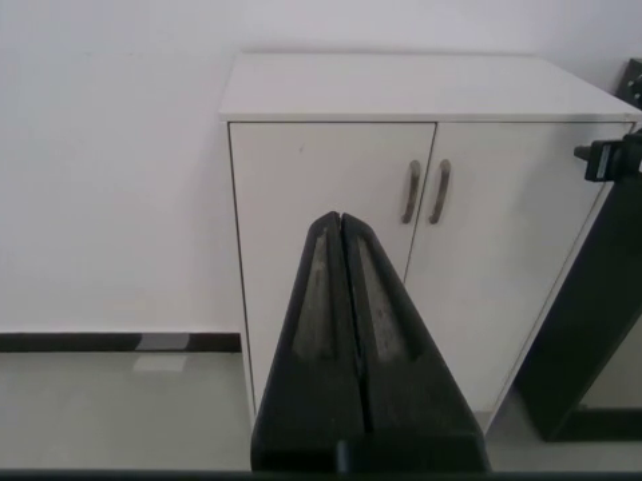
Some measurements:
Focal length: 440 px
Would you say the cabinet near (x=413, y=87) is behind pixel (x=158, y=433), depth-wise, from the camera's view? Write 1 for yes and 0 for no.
0
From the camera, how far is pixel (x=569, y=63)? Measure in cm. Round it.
77
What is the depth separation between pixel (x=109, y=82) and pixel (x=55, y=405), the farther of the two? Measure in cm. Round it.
28
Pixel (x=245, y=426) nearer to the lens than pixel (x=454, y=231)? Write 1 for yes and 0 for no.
0
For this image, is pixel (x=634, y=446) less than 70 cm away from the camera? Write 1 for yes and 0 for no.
0
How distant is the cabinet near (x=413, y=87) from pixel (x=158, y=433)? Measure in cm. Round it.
90
